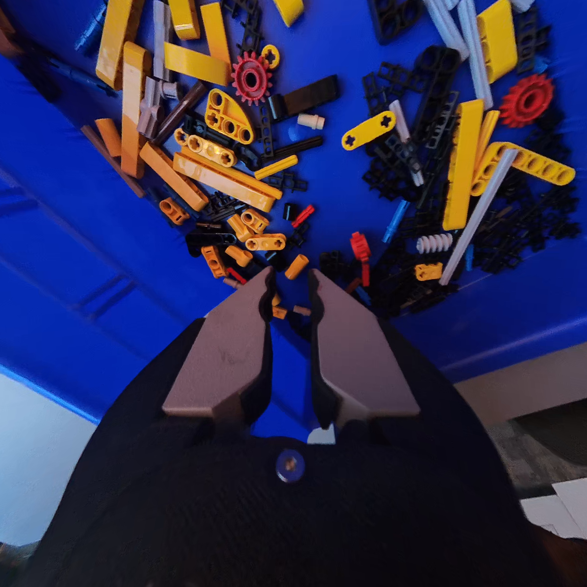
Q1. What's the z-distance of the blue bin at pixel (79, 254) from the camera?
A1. 10.5 cm, roughly.

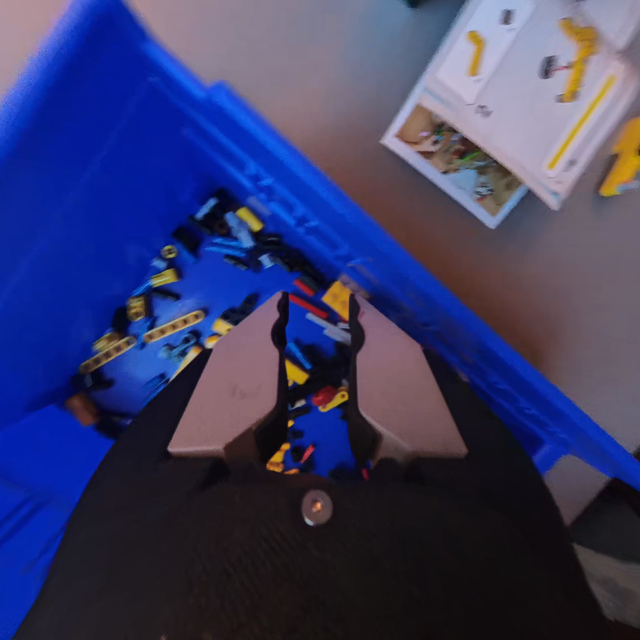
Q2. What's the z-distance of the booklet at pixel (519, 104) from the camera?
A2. 13.8 cm, roughly.

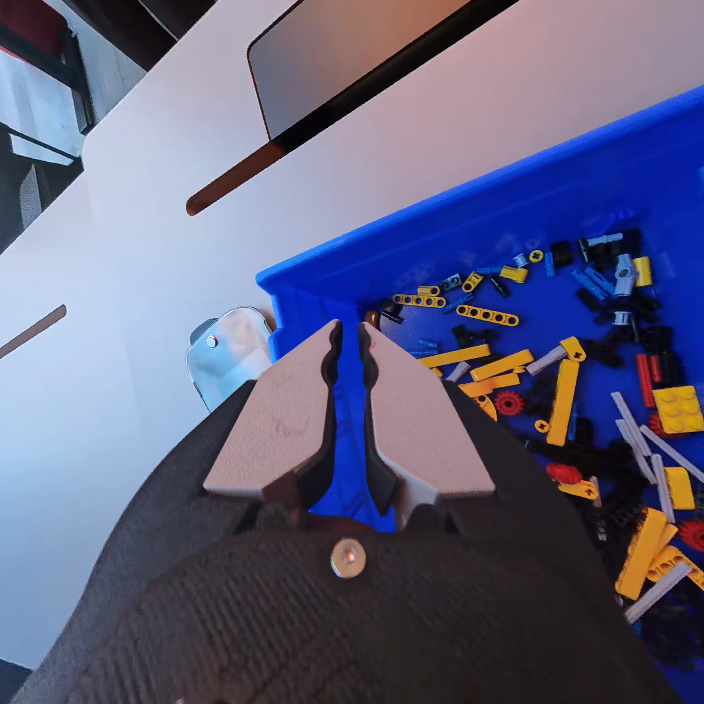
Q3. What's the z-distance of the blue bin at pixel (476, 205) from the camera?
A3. 12.7 cm, roughly.

